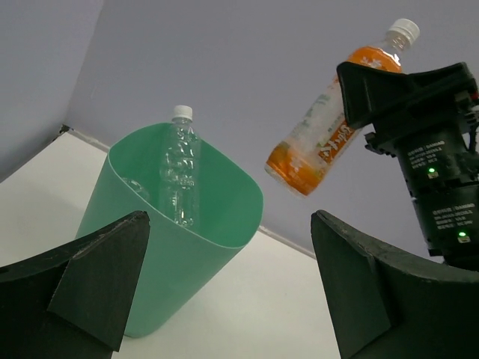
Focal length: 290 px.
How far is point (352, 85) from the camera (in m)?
0.282
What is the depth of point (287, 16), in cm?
59.9
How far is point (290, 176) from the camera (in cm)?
30.6
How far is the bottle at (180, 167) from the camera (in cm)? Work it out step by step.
True size ≈ 5.7 cm
Opposite edges: (160, 167), (199, 168)
Apparent size = √((199 − 160)² + (168 − 167)²) = 39 px
Depth = focal length × true size / apparent size = 290 × 5.7 / 39 = 42.4 cm
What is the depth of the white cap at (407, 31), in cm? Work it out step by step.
True size ≈ 2.8 cm
Opposite edges: (394, 23), (417, 37)
Apparent size = √((417 − 394)² + (37 − 23)²) = 27 px
Depth = focal length × true size / apparent size = 290 × 2.8 / 27 = 30.1 cm
